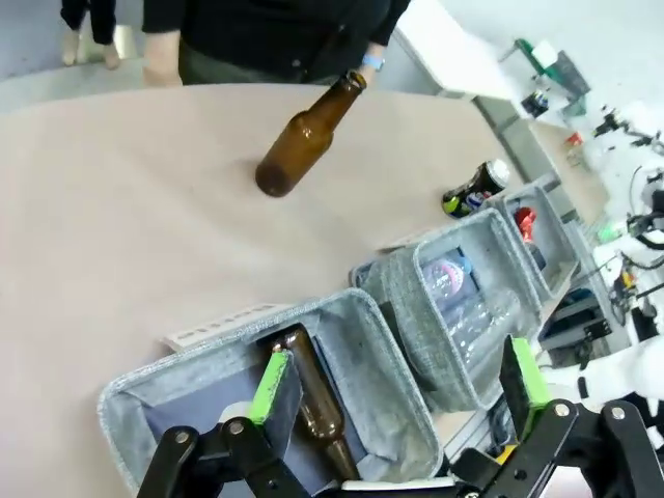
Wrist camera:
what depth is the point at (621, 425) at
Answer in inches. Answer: 3.1 inches.
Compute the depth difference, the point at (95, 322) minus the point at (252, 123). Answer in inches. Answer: Around -8.0 inches, I think.
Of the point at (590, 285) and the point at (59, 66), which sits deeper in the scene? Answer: My answer is the point at (590, 285).
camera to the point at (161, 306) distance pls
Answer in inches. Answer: 13.7 inches, roughly.
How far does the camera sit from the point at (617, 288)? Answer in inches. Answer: About 61.5 inches.
